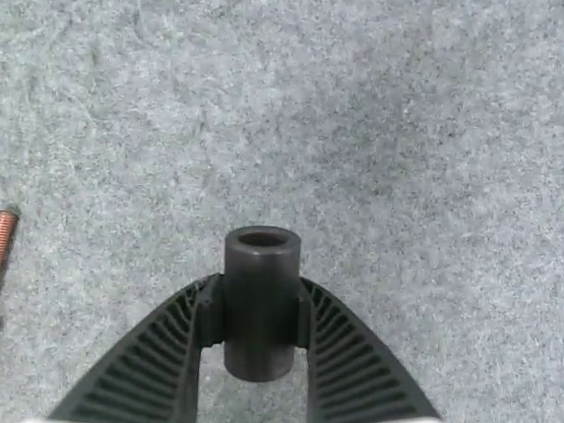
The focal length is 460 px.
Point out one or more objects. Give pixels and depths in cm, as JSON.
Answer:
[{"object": "sleeve", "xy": [262, 276], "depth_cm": 11.9}]

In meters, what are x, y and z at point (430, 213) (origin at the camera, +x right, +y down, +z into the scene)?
(0.086, 0.001, 0.266)

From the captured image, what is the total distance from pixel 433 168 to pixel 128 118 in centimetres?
17.7

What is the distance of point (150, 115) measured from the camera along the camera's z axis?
0.260 meters

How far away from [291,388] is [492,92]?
0.208m

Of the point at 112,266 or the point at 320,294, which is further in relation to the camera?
the point at 112,266

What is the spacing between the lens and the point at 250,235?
0.132m

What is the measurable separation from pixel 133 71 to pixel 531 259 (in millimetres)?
254

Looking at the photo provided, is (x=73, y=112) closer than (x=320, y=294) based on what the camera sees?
No

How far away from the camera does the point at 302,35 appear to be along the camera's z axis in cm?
26.8

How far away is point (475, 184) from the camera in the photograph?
0.268m

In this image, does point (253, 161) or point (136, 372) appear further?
point (253, 161)

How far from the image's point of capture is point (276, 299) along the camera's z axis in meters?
0.122

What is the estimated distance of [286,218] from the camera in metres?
0.261

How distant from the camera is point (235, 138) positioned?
0.262 metres

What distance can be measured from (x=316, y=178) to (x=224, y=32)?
100 mm

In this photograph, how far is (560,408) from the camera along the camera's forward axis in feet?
0.858

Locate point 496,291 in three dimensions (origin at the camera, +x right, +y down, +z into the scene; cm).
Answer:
(12.4, 4.6, 26.5)
